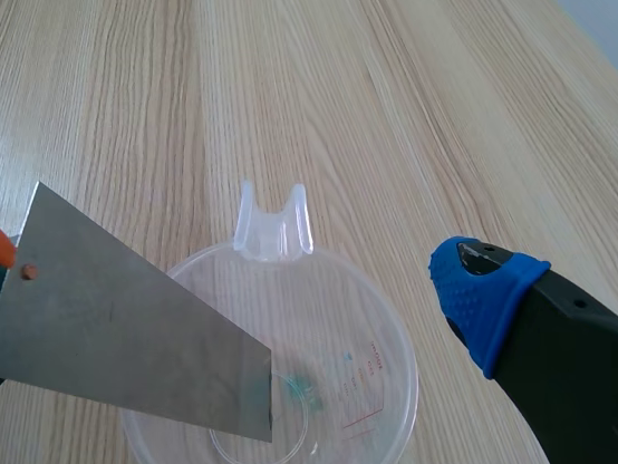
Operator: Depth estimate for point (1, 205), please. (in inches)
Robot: Depth: 10.1 inches.
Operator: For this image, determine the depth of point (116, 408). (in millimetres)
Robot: Depth: 208 millimetres.
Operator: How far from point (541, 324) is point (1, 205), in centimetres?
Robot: It's about 29.0 centimetres.
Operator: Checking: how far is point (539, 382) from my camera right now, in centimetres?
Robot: 8.3 centimetres from the camera.
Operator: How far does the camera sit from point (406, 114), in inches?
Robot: Point (406, 114) sits about 14.0 inches away.
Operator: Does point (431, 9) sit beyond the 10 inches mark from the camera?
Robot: yes
